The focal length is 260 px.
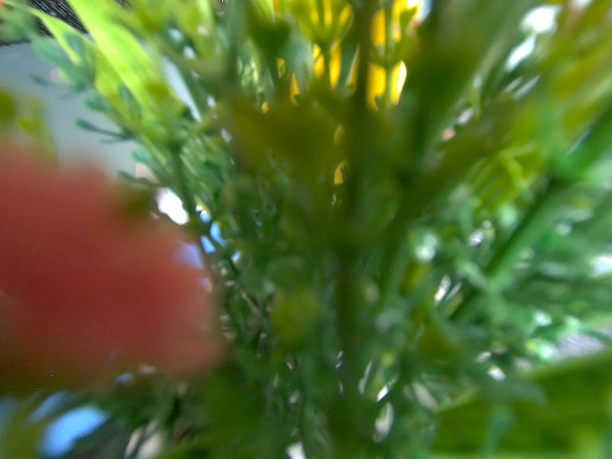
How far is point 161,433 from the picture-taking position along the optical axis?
0.06 m

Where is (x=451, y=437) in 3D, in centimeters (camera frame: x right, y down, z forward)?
(3.4, 4.5, 6.0)

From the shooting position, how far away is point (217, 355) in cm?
8.3

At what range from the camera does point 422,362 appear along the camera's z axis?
70mm

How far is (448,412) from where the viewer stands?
6.4cm

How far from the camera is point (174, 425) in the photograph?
0.07m

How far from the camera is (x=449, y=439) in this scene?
0.06 metres

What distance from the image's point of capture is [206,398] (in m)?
0.08

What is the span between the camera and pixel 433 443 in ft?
0.20

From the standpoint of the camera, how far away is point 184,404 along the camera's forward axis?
0.237 feet
